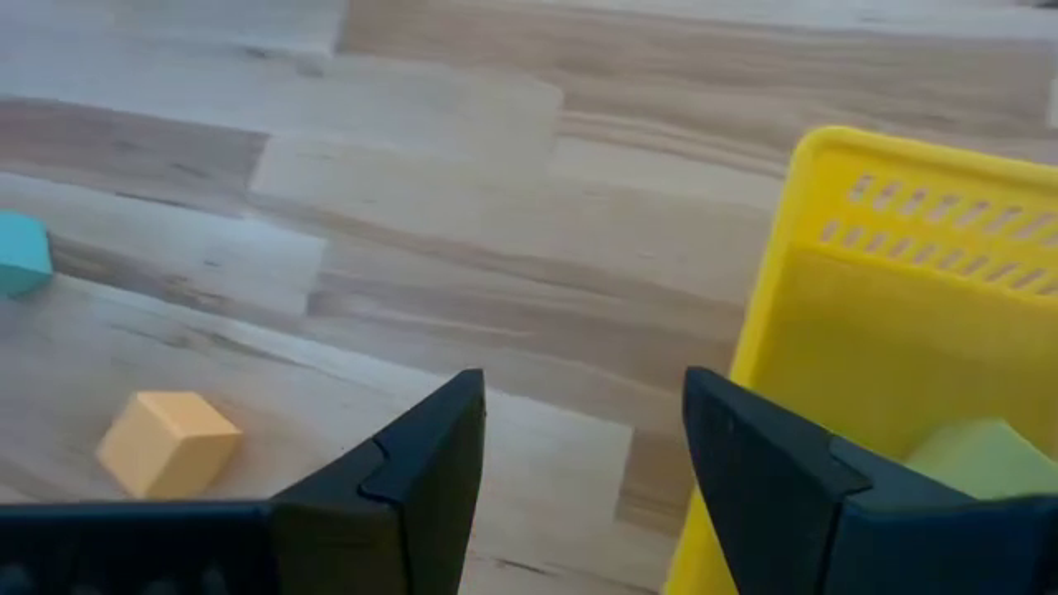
Find the true width of the small cube at (171, 440).
A) 4.3cm
B) 2.0cm
=> A
If you stretched a string from the small cube at (171, 440) straight to the yellow basket at (898, 344), how long would it be?
A) 26.0cm
B) 47.2cm
C) 85.5cm
D) 14.4cm
=> A
